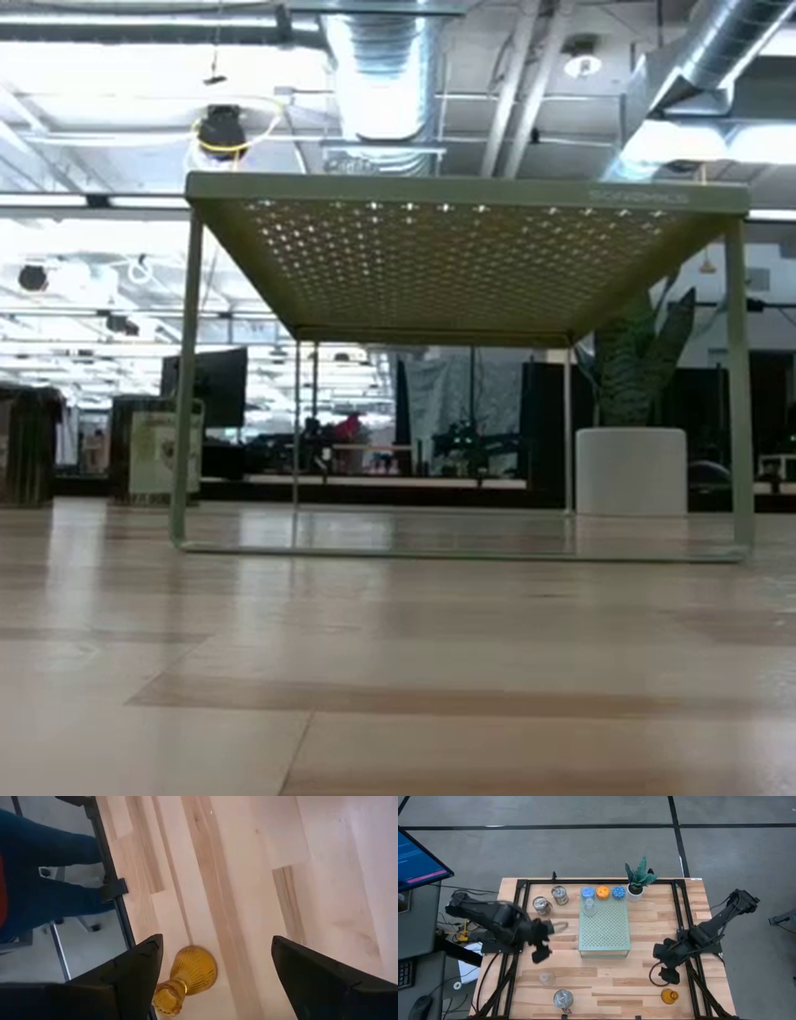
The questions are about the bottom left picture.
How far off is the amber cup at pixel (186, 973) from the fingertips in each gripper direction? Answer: Shift 2.8 cm left, 11.6 cm down and 12.2 cm forward.
